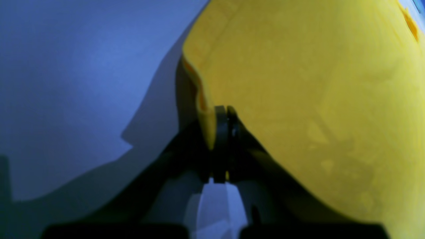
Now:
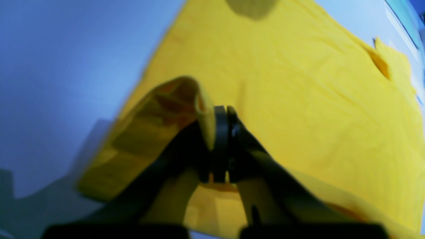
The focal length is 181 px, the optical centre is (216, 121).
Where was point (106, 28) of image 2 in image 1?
out of view
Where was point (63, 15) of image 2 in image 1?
out of view
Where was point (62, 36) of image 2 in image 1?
out of view
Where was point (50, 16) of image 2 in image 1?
out of view
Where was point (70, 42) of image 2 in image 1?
out of view
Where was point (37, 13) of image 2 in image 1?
out of view
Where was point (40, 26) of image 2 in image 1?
out of view
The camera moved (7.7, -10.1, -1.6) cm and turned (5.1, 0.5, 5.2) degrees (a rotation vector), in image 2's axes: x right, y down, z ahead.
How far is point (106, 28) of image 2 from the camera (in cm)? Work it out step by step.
Match in image 1: out of view, so can't triangulate
Estimated depth ~ 16.9 cm
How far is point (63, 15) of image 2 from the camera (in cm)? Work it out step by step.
Match in image 1: out of view, so can't triangulate
Estimated depth ~ 15.4 cm
